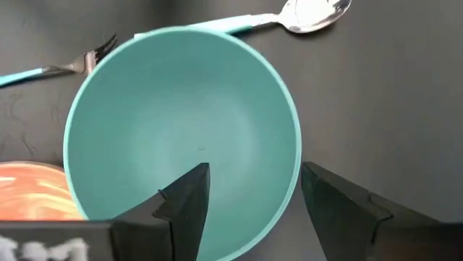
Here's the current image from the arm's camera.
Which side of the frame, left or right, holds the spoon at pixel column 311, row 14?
Right.
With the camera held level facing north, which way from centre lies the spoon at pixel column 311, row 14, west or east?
East.
